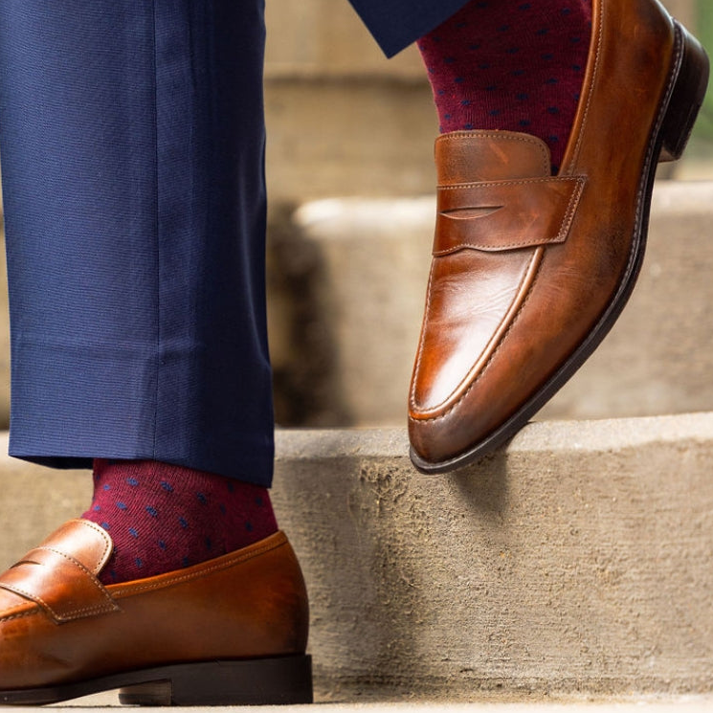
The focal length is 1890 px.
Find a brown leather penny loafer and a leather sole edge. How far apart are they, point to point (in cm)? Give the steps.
Brown leather penny loafer: pixel (548, 233), depth ≈ 106.2 cm
Leather sole edge: pixel (130, 688), depth ≈ 108.8 cm
Offset in the image plane ≈ 35.3 cm
Depth offset = 108.8 - 106.2 = 2.6 cm
Total distance = sqrt(offset in the image plane^2 + depth offset^2) = sqrt(35.3^2 + 2.6^2) = 35.4 cm
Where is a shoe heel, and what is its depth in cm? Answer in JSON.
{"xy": [228, 682], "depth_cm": 107.9}
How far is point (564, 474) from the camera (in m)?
1.04
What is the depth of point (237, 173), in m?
1.11
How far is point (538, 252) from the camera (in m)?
1.06
